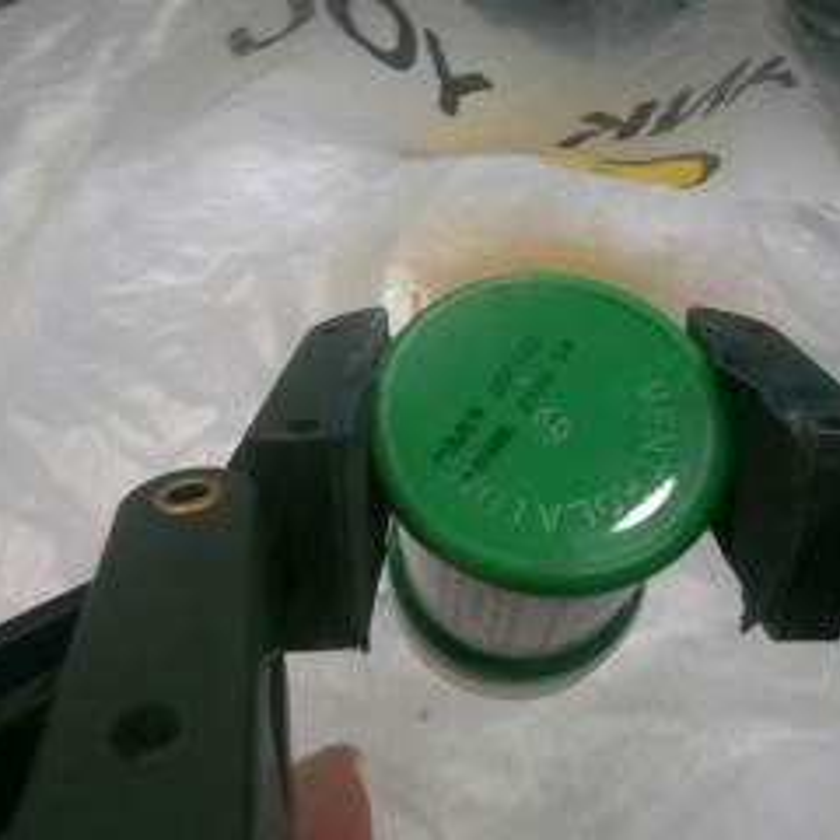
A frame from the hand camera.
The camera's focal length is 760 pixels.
How wide does the lid at pixel (551, 442) measure?
=> 34 mm.
Where along the depth axis is the lid at pixel (551, 442), counting from the camera?
=> 73 mm.
